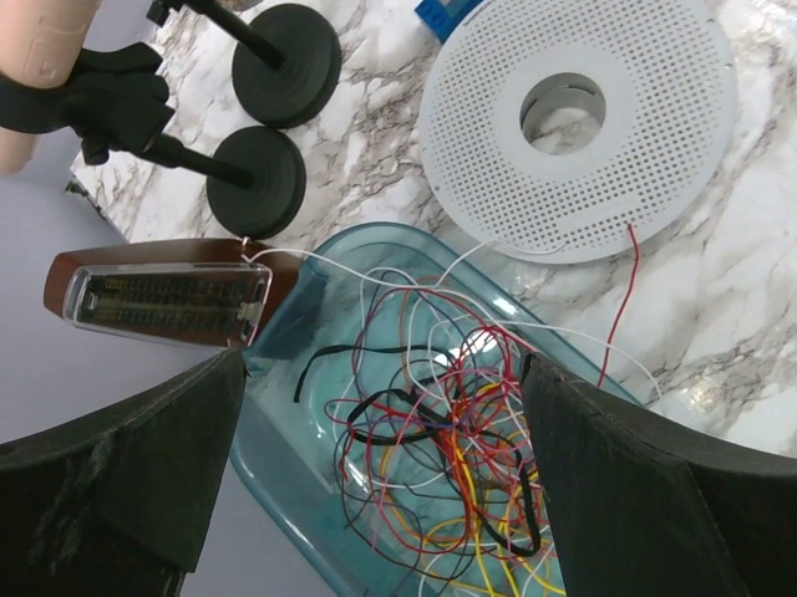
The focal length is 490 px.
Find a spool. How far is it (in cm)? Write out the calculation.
Pixel: (643, 74)
Endpoints: (420, 131), (730, 131)
Size in the image = 730 - 420 = 310 px
Actual size ≈ 19.5 cm
Depth = focal length · actual size / size in the image = 490 · 19.5 / 310 = 30.8 cm
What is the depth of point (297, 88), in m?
0.448
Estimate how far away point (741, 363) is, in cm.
34.3
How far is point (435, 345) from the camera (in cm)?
41.8
